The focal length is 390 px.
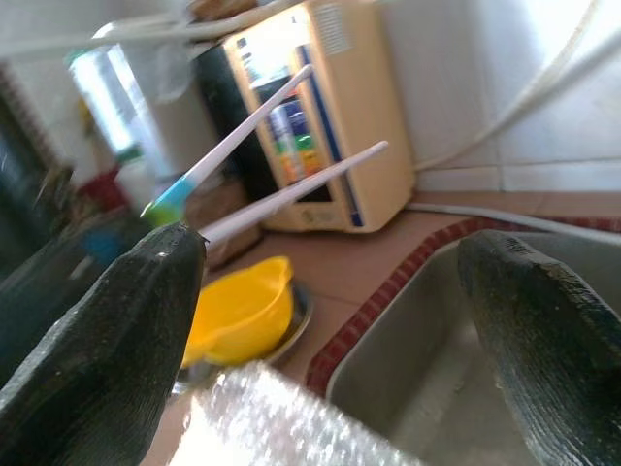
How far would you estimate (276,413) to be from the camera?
25.1 centimetres

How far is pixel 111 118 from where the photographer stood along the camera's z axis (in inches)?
24.50

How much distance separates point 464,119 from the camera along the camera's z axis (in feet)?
1.652

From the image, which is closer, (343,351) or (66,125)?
(343,351)

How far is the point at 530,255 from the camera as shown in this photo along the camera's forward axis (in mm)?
79

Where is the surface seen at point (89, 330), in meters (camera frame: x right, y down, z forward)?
(-0.033, 0.016, 0.059)

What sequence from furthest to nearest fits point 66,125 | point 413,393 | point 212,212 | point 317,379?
point 66,125 > point 212,212 > point 413,393 > point 317,379

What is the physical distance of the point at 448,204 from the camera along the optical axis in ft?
1.742

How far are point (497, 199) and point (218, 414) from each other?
0.421 metres

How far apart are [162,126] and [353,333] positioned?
0.385 meters

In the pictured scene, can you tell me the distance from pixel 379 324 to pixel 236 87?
34.9 cm

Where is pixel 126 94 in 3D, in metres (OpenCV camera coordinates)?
(-0.253, -0.184, 0.536)

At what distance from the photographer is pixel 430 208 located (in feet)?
1.728

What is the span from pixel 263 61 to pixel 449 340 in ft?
1.351

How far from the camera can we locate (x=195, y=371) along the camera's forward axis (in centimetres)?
34.5

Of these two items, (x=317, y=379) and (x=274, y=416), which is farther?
(x=317, y=379)

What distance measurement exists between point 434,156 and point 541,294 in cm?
52.0

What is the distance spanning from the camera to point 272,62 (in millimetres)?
448

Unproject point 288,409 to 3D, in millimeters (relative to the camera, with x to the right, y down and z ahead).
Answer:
(-13, 119, 250)

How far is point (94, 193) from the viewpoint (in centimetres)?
71.0

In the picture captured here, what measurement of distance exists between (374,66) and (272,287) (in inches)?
11.57

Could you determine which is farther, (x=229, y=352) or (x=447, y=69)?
(x=447, y=69)

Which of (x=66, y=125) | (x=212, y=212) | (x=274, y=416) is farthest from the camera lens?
(x=66, y=125)
